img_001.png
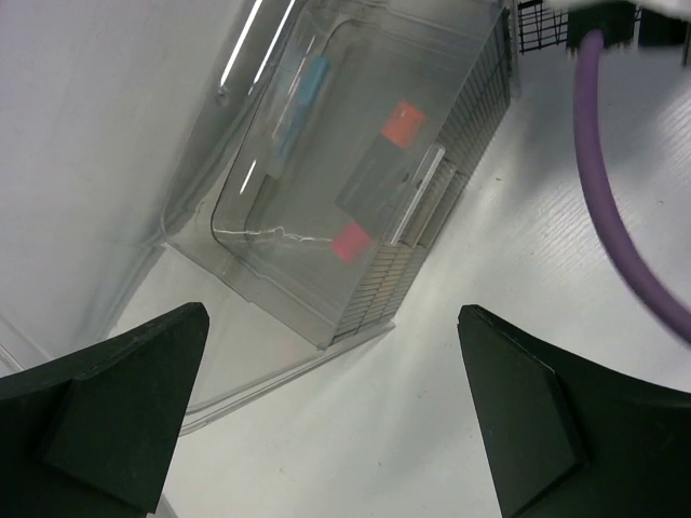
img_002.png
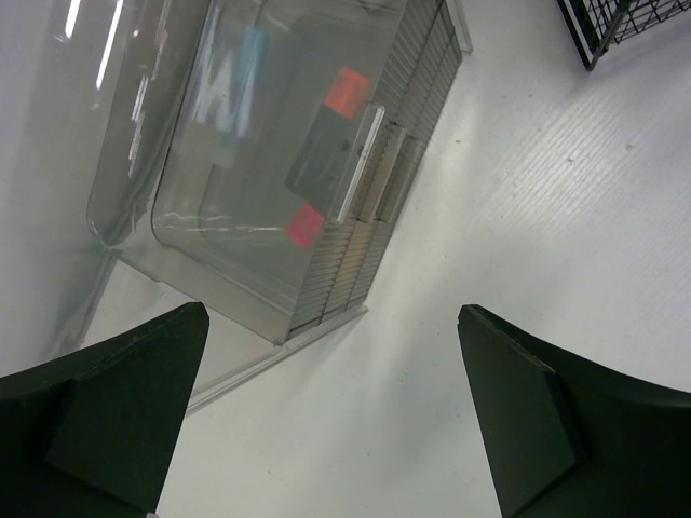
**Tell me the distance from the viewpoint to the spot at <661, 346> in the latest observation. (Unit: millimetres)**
approx. 321mm

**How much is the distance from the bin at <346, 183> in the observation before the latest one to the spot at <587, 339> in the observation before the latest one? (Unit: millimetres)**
approx. 251mm

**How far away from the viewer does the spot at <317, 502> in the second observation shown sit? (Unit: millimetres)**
approx. 446mm

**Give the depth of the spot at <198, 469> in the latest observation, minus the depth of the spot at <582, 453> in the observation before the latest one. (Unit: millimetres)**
432mm

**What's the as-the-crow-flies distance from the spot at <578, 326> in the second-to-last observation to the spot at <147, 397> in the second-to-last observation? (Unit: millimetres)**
approx. 361mm

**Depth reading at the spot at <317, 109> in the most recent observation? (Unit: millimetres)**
approx. 338mm

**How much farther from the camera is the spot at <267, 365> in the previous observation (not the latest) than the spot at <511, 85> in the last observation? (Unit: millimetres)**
146mm

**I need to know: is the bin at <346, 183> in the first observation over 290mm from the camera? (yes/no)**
yes

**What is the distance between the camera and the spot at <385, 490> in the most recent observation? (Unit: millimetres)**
approx. 415mm

